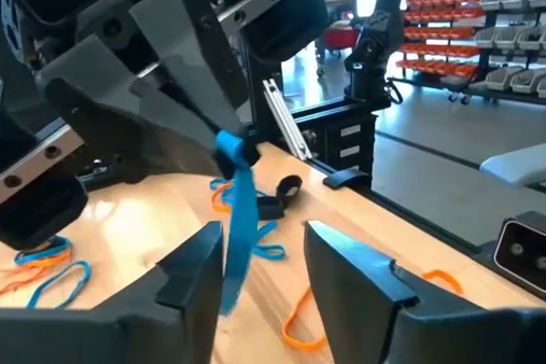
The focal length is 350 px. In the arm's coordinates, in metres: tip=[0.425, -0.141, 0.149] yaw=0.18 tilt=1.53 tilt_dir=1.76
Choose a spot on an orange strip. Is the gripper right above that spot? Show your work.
Orange strip: pixel (309, 346)
Spot straight below the gripper: (266, 242)
Gap right in the image ~ 0.020 m
Gap up in the image ~ 0.085 m (measured in the arm's xy plane; from this camera angle, the point appears below the landing spot)
Image right, in the arm's axes = (cos(yaw), sin(yaw)) = (cos(0.18), sin(0.18)) = (0.984, 0.179)
Image up, in the arm's axes = (-sin(yaw), cos(yaw)) = (-0.179, 0.984)
Move = gap right * image right + gap up * image up = 0.020 * (0.984, 0.179) + 0.085 * (-0.179, 0.984) = (0.004, 0.087) m
Target = tip + move = (0.425, -0.141) + (0.004, 0.087) = (0.429, -0.054) m
Length of the move = sqrt(0.004**2 + 0.087**2) = 0.087 m
Lined up (within 0.02 m)? 0.087 >= 0.02, so no
